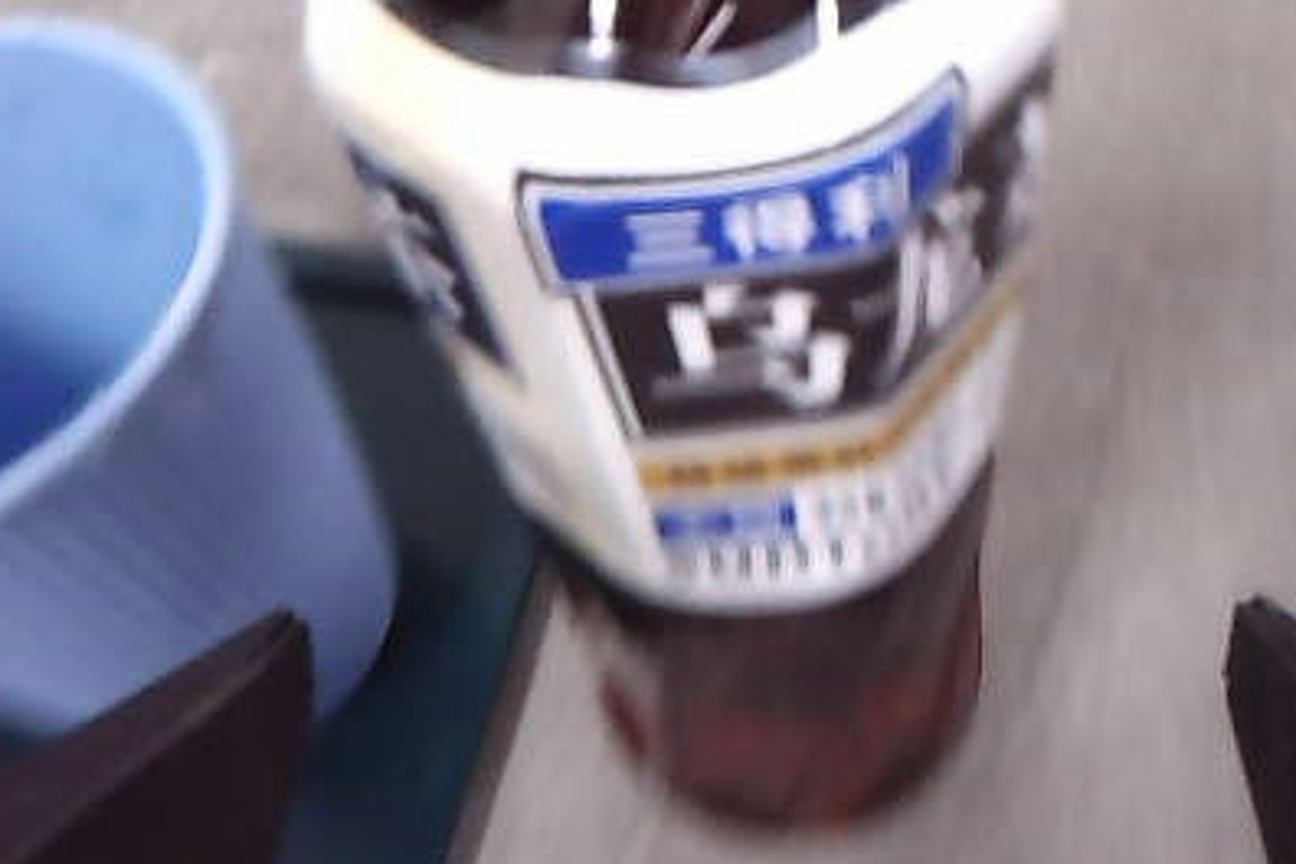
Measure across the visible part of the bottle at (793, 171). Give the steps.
Actual span ~ 5.6 cm
Opposite edges: (358, 171), (1035, 171)
Apparent span = 1035 - 358 = 677 px
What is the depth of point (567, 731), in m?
0.251
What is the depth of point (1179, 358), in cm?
28.3
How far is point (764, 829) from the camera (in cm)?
23.5
